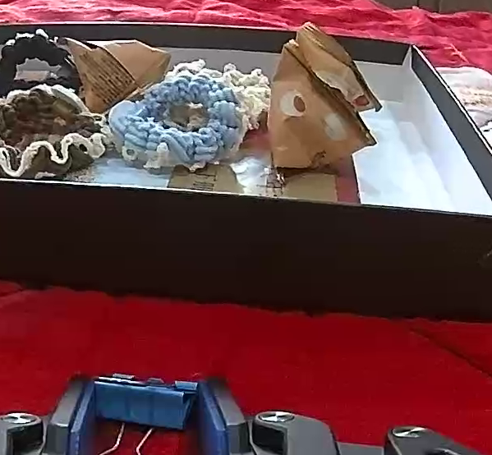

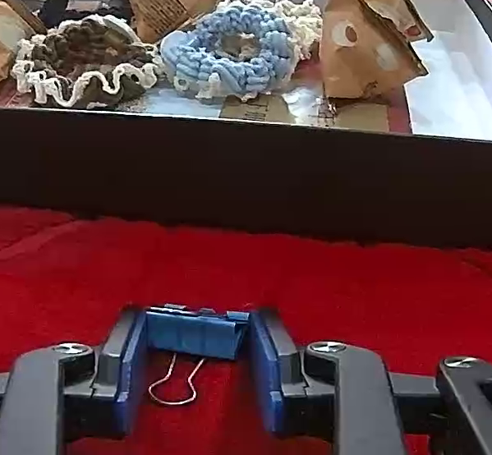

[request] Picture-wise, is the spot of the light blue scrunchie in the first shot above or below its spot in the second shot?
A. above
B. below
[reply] B.
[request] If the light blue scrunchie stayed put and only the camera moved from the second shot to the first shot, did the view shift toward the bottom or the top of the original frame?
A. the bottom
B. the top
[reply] B.
